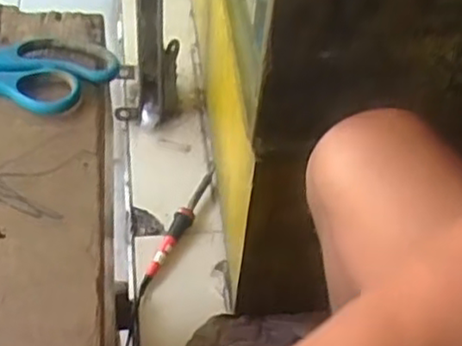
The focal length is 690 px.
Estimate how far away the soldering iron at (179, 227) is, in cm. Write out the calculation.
Edges: (214, 175), (136, 292)
Actual size across the line of sight: about 20.6 cm
Size in the image = sqrt((214 - 136)^2 + (292 - 175)^2) = 141 px
Depth = focal length * actual size / size in the image = 690 * 20.6 / 141 = 100.8 cm
